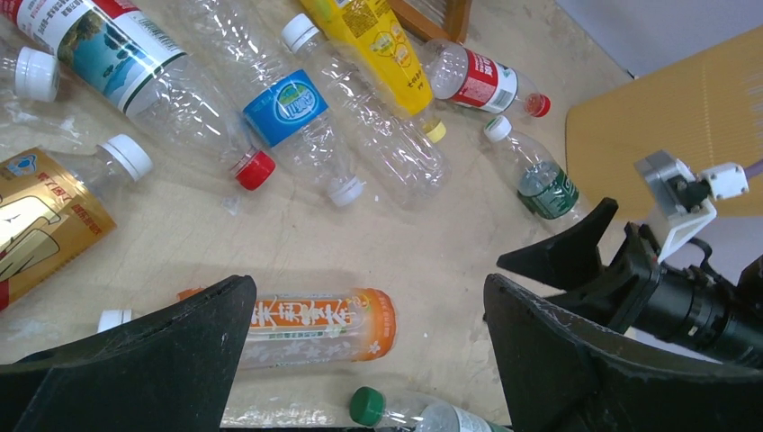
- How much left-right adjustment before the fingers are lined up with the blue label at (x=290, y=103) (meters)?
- left: 0.071 m
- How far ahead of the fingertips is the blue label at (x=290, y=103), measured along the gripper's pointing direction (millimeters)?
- 196 mm
